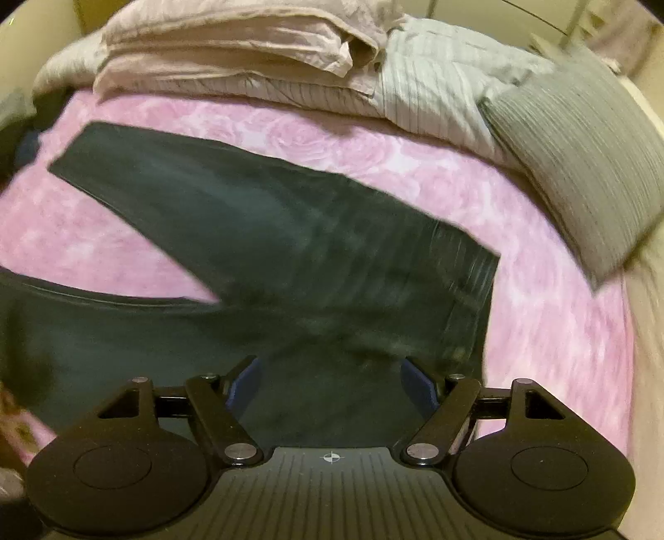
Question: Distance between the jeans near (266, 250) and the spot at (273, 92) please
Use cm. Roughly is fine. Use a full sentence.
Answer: The 3D distance between the jeans near (266, 250) and the spot at (273, 92) comes to 35 cm.

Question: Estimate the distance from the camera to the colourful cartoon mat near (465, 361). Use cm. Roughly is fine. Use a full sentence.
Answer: I don't see a colourful cartoon mat.

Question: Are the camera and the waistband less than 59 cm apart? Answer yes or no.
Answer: yes

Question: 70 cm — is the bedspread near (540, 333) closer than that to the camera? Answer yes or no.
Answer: yes

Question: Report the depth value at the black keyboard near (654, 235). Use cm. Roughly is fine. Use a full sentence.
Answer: I can't see the black keyboard here.

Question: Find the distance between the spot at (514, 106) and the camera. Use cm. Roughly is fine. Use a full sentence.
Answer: The distance from the camera to the spot at (514, 106) comes out to 40 cm.

